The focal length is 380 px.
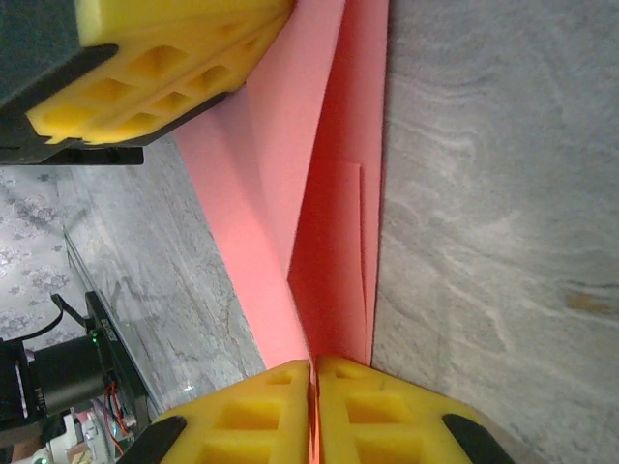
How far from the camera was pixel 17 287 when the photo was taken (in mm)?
588

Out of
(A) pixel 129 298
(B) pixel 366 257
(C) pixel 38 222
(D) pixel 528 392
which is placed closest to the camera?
(D) pixel 528 392

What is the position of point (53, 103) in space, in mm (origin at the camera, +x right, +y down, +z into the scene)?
(-49, -25, 72)

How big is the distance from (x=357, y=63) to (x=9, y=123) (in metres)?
0.068

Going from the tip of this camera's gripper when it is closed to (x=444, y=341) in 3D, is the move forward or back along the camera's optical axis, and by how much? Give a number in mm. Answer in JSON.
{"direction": "back", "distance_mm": 24}

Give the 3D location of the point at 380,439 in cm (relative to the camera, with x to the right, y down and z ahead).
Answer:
(1.1, 3.2, 5.8)

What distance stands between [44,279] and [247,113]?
0.664 metres

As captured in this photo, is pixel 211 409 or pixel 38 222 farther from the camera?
pixel 38 222

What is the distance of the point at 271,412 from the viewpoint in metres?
0.072

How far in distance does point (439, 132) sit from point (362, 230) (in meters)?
0.025

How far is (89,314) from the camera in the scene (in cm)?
44.8

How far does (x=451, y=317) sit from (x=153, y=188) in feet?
0.545

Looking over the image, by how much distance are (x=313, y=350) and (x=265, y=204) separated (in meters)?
0.041

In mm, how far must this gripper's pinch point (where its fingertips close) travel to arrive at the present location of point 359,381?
20

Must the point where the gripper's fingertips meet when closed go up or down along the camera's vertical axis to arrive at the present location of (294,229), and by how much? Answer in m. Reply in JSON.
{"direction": "up", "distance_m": 0.036}

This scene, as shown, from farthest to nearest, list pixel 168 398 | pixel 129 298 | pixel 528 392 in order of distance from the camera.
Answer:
pixel 129 298 → pixel 168 398 → pixel 528 392

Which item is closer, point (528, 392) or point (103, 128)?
point (528, 392)

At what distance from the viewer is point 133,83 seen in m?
0.078

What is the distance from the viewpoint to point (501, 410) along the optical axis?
0.206 feet

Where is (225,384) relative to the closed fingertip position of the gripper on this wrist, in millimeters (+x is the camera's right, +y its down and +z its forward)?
(-38, 30, 68)

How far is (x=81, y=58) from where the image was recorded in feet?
0.204

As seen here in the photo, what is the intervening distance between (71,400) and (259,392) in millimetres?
368

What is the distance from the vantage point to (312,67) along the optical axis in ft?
0.256

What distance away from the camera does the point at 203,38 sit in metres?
0.072

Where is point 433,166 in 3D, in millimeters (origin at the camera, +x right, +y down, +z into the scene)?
(21, -11, 65)

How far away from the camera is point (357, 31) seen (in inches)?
2.70
